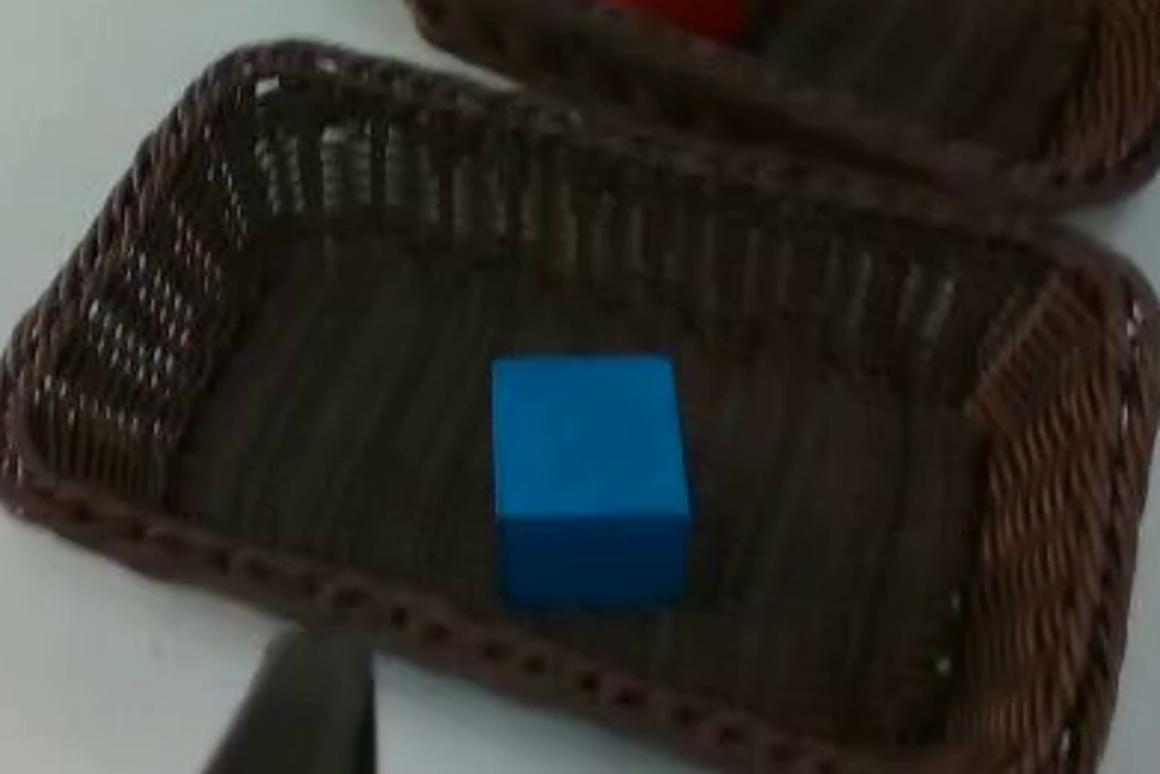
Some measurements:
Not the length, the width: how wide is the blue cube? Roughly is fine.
About 51 mm, judging by the image.
